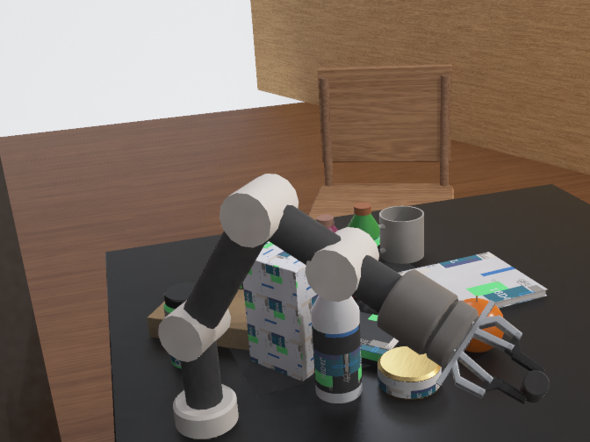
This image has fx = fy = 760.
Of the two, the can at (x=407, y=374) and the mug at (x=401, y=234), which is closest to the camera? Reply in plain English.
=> Should be the can.
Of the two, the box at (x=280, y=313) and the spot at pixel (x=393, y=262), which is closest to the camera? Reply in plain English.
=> Should be the box at (x=280, y=313).
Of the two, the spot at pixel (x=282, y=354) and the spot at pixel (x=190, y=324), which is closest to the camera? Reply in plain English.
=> Should be the spot at pixel (x=190, y=324).
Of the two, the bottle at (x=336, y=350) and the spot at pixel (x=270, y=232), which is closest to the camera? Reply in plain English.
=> Should be the spot at pixel (x=270, y=232).
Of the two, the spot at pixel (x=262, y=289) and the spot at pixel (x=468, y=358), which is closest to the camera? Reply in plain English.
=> Should be the spot at pixel (x=468, y=358).
